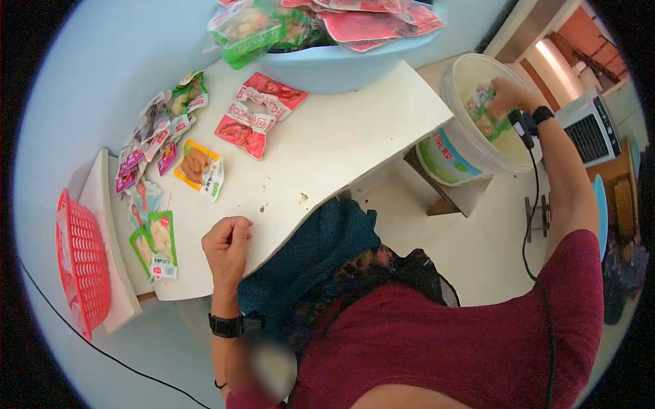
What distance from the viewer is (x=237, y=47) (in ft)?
0.509

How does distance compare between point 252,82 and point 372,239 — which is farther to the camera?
point 372,239

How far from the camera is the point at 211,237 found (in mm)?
269

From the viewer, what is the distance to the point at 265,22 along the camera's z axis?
6.11 inches

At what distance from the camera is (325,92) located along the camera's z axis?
1.106 ft

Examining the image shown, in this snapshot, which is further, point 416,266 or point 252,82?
point 416,266

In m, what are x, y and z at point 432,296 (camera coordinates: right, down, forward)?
(0.211, 0.209, 0.379)

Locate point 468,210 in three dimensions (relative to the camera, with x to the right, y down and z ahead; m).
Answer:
(0.449, 0.038, 0.596)

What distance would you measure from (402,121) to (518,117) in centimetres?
21.9

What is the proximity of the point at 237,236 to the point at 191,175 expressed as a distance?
17.2cm

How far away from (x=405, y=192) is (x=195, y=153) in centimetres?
84.1

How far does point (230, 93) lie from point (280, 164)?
7.80 inches

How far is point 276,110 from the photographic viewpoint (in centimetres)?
33.8

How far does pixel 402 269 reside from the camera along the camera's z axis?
16.76 inches

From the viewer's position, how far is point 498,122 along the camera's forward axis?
335mm

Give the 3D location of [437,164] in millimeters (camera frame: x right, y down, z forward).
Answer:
(298, -100, 545)

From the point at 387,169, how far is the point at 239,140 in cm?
68.9

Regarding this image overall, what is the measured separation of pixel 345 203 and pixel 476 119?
1.243ft

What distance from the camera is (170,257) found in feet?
1.046

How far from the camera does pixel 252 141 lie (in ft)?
1.073
